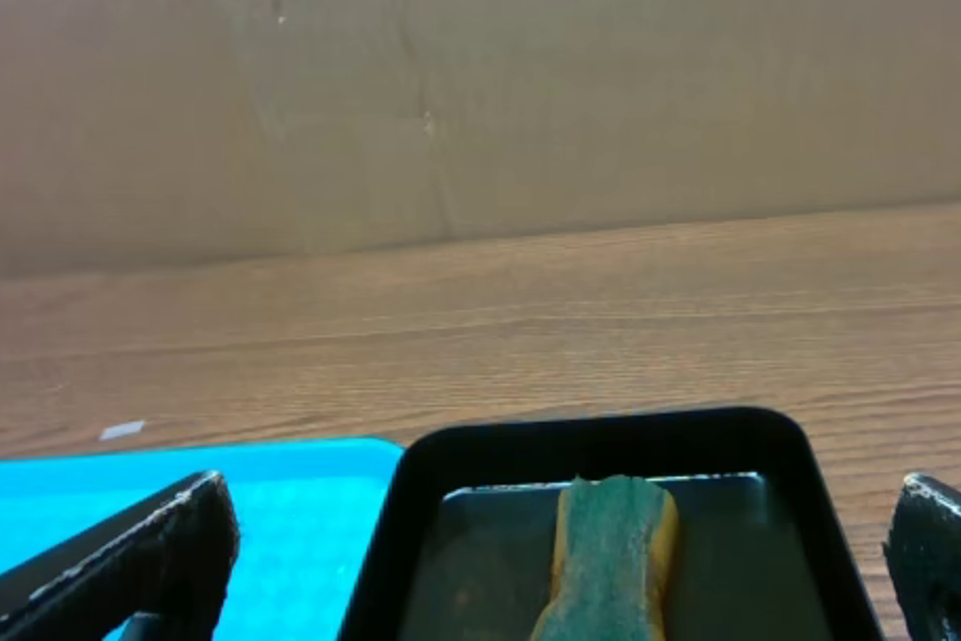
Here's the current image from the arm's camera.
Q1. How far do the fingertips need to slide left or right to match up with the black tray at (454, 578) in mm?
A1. 48 millimeters to the left

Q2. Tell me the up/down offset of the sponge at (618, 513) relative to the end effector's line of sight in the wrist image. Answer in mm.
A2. 152 millimeters down

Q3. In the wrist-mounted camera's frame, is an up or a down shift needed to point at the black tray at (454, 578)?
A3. down

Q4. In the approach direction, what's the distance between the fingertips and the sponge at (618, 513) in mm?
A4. about 152 millimeters

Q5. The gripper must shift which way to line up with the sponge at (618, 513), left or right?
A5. right

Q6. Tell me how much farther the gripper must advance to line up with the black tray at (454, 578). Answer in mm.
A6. about 147 millimeters

